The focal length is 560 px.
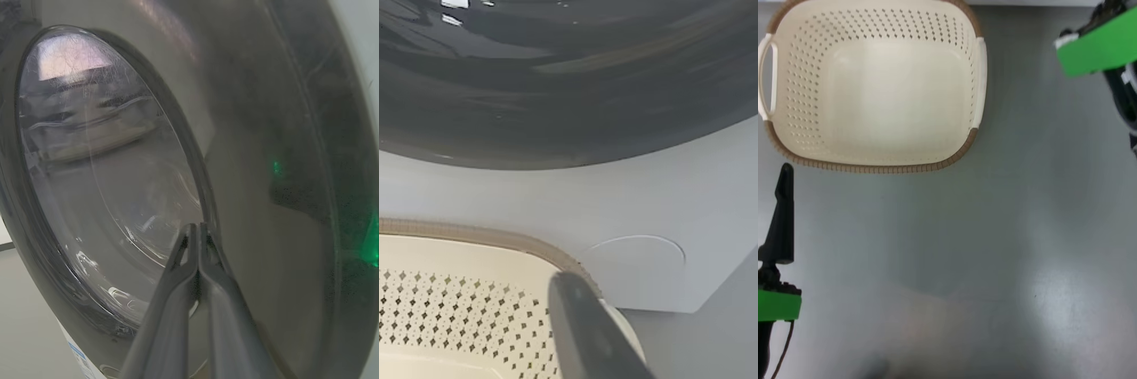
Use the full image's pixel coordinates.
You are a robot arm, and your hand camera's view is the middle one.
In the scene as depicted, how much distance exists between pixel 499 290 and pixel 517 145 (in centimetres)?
15.3

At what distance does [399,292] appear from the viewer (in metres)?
0.423

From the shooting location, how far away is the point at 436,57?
0.962 ft

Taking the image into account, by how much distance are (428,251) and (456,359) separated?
118mm

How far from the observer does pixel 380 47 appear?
0.281 metres

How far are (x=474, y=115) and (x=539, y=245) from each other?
137mm

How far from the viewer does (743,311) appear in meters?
0.638

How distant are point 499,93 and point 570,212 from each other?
155 mm

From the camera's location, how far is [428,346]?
46.1 centimetres

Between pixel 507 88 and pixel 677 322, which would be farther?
pixel 677 322

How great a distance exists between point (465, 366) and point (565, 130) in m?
0.249

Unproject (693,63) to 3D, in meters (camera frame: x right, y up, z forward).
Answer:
(0.066, 0.067, 0.318)

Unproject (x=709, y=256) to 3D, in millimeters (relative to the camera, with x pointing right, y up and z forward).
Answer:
(120, -59, 518)

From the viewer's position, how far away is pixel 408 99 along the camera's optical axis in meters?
0.301

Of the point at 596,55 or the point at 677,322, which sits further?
the point at 677,322

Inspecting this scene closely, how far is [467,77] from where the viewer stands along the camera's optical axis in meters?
0.302

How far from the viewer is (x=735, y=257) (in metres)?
0.526

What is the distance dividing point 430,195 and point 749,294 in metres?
0.411

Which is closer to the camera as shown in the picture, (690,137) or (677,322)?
(690,137)

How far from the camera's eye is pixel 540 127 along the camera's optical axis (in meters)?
0.327

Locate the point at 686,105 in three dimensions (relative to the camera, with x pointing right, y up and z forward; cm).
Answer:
(6.5, 4.7, 33.2)
